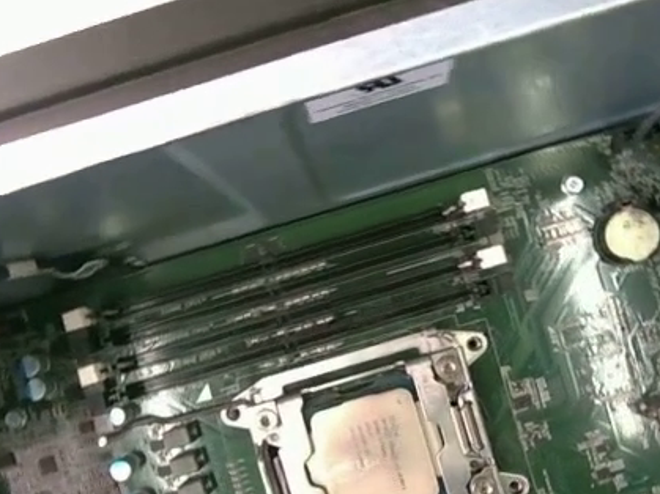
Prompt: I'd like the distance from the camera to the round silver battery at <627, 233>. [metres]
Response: Its depth is about 0.225 metres.

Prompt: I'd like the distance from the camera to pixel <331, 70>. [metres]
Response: Its depth is about 0.089 metres.

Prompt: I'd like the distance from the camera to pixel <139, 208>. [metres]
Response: Its depth is about 0.170 metres.

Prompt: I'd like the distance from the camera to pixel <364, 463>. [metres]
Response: Its depth is about 0.220 metres.

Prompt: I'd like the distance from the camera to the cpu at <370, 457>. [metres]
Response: Its depth is about 0.220 metres.

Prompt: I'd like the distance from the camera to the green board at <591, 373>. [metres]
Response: Its depth is about 0.226 metres.

